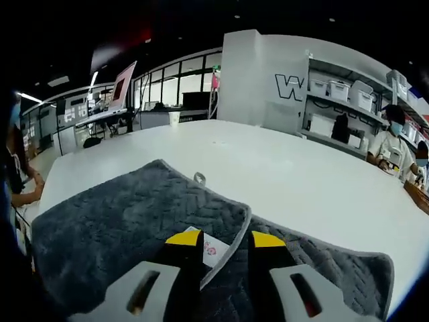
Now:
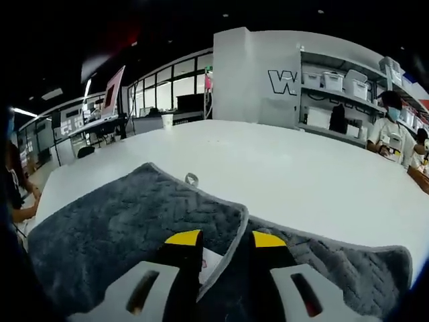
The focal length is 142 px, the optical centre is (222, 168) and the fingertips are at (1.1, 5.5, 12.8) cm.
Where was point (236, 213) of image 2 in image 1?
[241, 211]
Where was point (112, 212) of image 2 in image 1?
[126, 203]
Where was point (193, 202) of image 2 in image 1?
[202, 199]
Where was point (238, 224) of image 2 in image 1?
[243, 220]
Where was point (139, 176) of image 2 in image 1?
[150, 171]
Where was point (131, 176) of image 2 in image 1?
[142, 170]
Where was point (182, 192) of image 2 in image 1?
[192, 189]
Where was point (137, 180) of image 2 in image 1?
[148, 175]
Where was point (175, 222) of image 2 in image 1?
[188, 216]
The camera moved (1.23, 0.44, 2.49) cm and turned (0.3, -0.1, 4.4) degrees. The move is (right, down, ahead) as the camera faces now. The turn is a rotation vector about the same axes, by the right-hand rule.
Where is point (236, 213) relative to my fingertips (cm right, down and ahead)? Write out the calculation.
Same point in image 1: (241, 211)
Lens distortion: small
Without the rotation = (241, 211) rotated by (-0.3, 0.1, -4.4) degrees = (245, 210)
Shift in x = 245 - 236 = 9 px, too small to triangulate
Estimated depth ≈ 15.4 cm
Right of the camera ≈ 1.6 cm
Down from the camera ≈ 5.1 cm
Offset = (right, down, depth) - fingertips = (1.6, 5.1, 15.4) - (1.1, 5.5, 12.8) = (0.5, -0.4, 2.6) cm
Would closing now pinch that exact spot? no
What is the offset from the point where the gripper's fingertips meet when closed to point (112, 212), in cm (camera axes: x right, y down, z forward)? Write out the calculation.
Same point in image 1: (126, 203)
Lens distortion: too large to triangulate
Estimated depth ≈ 14.0 cm
Right of the camera ≈ -14.7 cm
Down from the camera ≈ 5.9 cm
Offset = (right, down, depth) - fingertips = (-14.7, 5.9, 14.0) - (1.1, 5.5, 12.8) = (-15.8, 0.4, 1.2) cm
Would closing now pinch that exact spot? no
